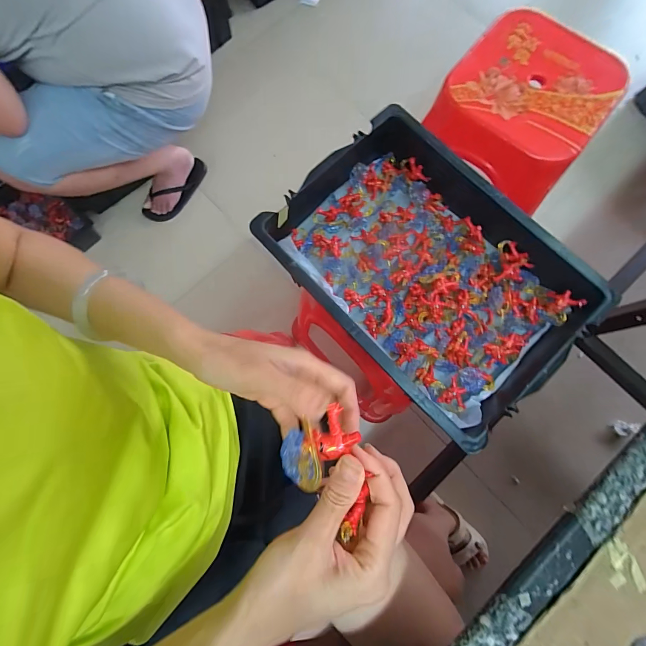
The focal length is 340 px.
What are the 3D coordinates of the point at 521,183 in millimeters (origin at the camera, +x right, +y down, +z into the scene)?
(411, -289, 704)

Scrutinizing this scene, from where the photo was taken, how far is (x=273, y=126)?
4.736 ft

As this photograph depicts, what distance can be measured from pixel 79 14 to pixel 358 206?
65.0 cm

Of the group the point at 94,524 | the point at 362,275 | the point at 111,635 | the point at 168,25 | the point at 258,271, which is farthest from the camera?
the point at 258,271

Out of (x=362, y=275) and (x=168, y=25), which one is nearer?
(x=362, y=275)

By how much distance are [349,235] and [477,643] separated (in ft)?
1.723

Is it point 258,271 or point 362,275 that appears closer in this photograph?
point 362,275

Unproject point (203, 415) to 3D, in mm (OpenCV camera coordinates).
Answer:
(-119, 92, 340)

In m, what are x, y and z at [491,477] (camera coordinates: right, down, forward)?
(0.499, 0.458, 1.009)

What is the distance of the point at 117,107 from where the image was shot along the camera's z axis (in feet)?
2.571

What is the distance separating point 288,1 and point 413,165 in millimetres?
1401

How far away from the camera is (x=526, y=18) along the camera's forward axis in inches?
27.24

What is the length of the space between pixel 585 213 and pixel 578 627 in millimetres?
1288

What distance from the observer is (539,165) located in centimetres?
65.0

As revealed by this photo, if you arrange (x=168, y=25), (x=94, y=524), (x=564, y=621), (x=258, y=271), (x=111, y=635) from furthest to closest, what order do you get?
(x=258, y=271)
(x=168, y=25)
(x=111, y=635)
(x=564, y=621)
(x=94, y=524)

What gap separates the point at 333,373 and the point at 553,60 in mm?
837

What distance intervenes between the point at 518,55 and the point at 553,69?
72 millimetres

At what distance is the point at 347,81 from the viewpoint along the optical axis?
1521 mm

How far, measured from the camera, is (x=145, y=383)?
33.4 cm

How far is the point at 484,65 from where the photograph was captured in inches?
26.48

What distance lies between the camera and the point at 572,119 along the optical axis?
2.127 feet

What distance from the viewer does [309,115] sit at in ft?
4.633

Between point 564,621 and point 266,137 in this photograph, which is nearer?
point 564,621
